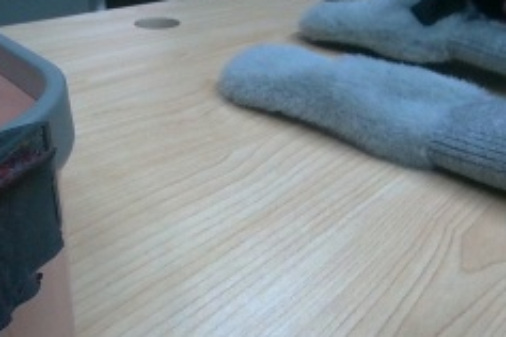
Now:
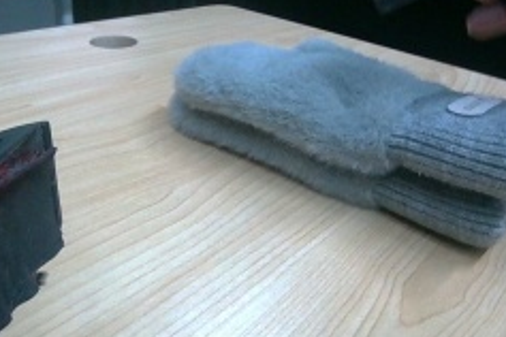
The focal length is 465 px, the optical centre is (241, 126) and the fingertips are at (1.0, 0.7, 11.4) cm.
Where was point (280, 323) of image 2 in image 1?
[345, 268]
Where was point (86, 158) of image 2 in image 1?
[145, 126]
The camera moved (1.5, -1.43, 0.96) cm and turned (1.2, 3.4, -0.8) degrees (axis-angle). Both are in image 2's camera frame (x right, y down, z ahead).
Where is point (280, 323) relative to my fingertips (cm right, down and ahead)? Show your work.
In image 1: (345, 268)
Lens distortion: small
Corrected for the turn = (345, 268) rotated by (-1.2, -3.4, 0.8) degrees = (315, 278)
Shift in y = 278 - 323 = -45 px
Pixels from centre = 278 - 126 = 152 px
Depth = (focal length * move down - pixels from centre * move ahead) / shift = (465 * (-1.43) - 152 * 0.96) / (-45) = (-664.95 - 145.92) / (-45) = -810.87 / (-45) = 18.0 cm
Right of the camera = (x - centre x) * depth / focal length = (280 - 241) * 18.0 / 465 = 1.5 cm
Down from the camera = (y - centre y) * depth / focal length = (323 - 126) * 18.0 / 465 = 7.6 cm
From the fingertips = (right, down, depth) - fingertips = (1.5, 7.6, 18.0) - (1.0, 0.7, 11.4) = (0.5, 6.9, 6.6) cm
Between the fingers? no
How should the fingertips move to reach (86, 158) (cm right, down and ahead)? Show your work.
In image 1: (145, 126)
Lens distortion: small
Corrected for the turn = (145, 126) rotated by (-1.2, -3.4, 0.8) degrees = (116, 134)
Shift in x = 116 - 86 = 30 px
Pixels from centre = 116 - 241 = -125 px
Depth = (focal length * move right - pixels from centre * move ahead) / shift = (465 * 1.5 - (-125) * 0.96) / 30 = (697.5 - (-120)) / 30 = 817.5 / 30 = 27.2 cm
Right of the camera = (x - centre x) * depth / focal length = (86 - 241) * 27.2 / 465 = -9.1 cm
Down from the camera = (y - centre y) * depth / focal length = (158 - 126) * 27.2 / 465 = 1.9 cm
From the fingertips = (right, down, depth) - fingertips = (-9.1, 1.9, 27.2) - (1.0, 0.7, 11.4) = (-10.1, 1.2, 15.8) cm
Between the fingers? no
